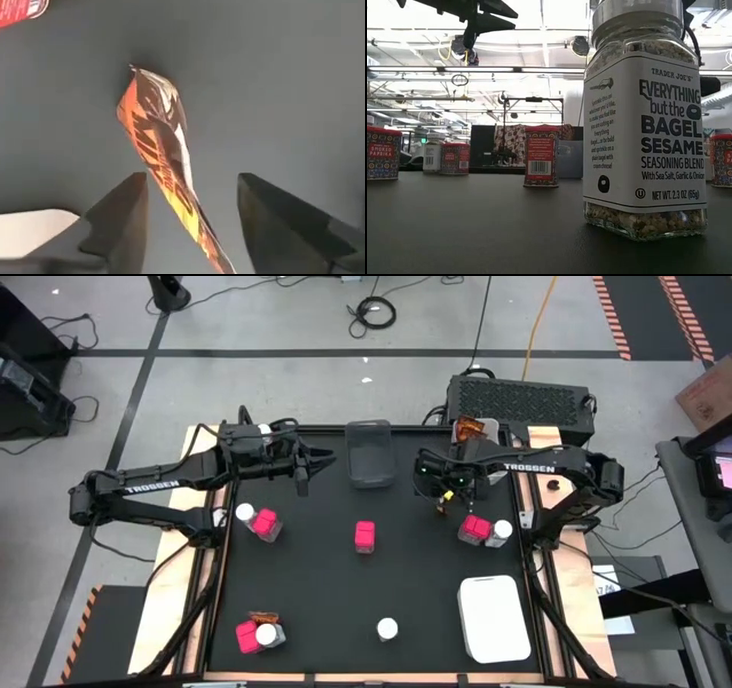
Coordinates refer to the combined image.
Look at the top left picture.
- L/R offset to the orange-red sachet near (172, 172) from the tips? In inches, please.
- left 0.2in
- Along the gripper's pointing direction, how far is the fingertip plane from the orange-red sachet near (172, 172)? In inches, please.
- 0.6in
